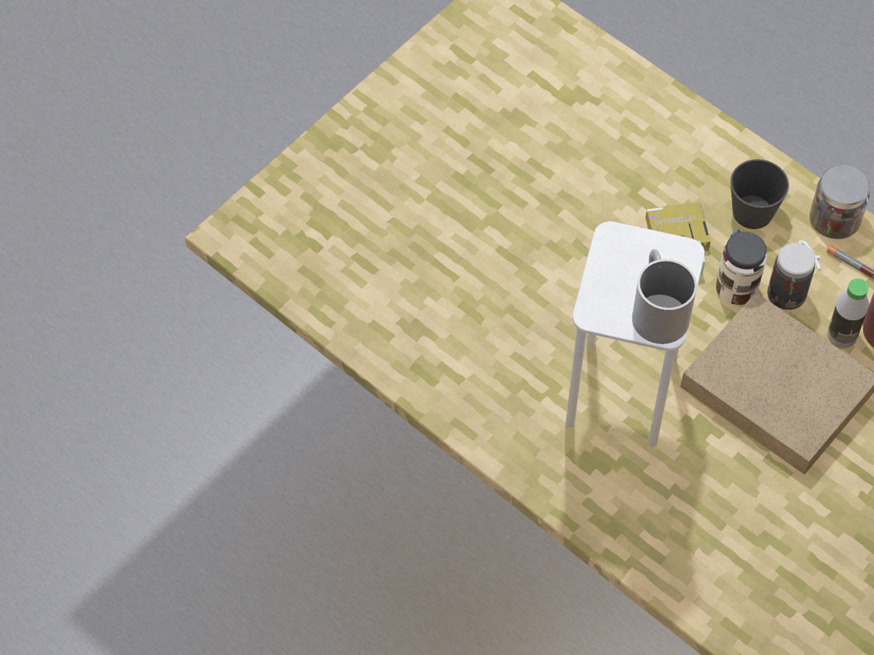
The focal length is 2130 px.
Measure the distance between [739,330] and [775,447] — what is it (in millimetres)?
193

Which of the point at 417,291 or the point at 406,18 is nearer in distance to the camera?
the point at 417,291

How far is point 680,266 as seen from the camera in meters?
2.864

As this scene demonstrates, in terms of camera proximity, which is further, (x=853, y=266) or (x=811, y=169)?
(x=811, y=169)

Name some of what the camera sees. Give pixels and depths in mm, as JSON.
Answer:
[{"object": "box", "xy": [680, 222], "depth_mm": 3344}, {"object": "cup", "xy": [757, 192], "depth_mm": 3389}]

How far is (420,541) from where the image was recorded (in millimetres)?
4021

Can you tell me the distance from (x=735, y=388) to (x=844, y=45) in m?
1.668

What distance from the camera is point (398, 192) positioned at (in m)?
3.401

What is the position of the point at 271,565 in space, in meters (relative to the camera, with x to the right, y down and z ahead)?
(-0.310, 0.447, 3.994)

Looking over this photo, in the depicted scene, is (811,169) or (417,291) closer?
(417,291)

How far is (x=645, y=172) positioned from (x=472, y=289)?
356mm

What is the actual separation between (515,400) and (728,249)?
39.3cm

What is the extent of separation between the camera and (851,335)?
10.591 feet

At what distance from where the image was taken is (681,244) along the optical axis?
2.986m

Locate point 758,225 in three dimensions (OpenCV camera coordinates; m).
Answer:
(0.506, -0.161, 3.355)

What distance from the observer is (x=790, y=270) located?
3204mm

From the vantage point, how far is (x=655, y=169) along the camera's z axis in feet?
11.239

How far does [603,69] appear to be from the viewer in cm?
352.7
